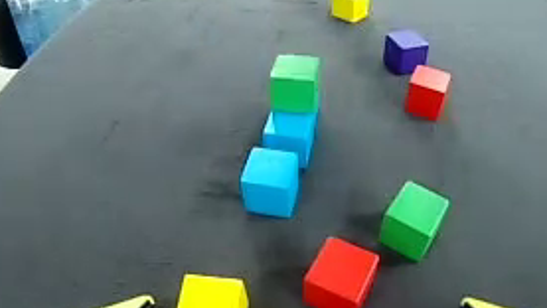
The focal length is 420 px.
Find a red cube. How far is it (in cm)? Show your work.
Pixel: (340, 273)
Edge pixels: (312, 266), (368, 291)
Size in pixels = sqrt((368 - 312)^2 + (291 - 266)^2) = 61 px
Actual size: about 3.1 cm
Distance = focal length * actual size / size in pixels = 420 * 3.1 / 61 = 21.3 cm
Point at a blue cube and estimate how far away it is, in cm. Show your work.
Pixel: (271, 172)
Edge pixels: (267, 213), (272, 150)
Size in pixels = sqrt((272 - 267)^2 + (213 - 150)^2) = 63 px
Actual size: about 4.0 cm
Distance = focal length * actual size / size in pixels = 420 * 4.0 / 63 = 26.7 cm
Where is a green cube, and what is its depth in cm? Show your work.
Pixel: (415, 214)
Edge pixels: (397, 250), (427, 190)
Size in pixels = sqrt((427 - 397)^2 + (250 - 190)^2) = 67 px
Actual size: about 4.0 cm
Distance = focal length * actual size / size in pixels = 420 * 4.0 / 67 = 25.1 cm
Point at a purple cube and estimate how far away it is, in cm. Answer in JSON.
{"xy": [401, 46], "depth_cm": 36.2}
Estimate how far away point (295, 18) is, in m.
0.46
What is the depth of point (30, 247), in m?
0.24
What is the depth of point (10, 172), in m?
0.29
